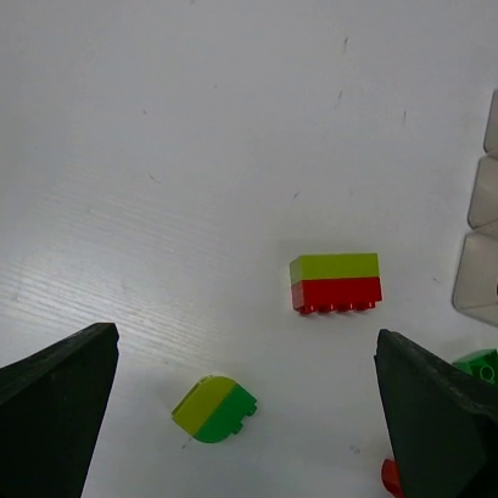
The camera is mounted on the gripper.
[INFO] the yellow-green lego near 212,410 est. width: 4.3 cm.
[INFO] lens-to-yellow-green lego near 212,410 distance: 33.0 cm.
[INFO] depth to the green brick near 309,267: 36.1 cm.
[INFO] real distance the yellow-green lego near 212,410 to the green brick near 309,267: 12.6 cm.
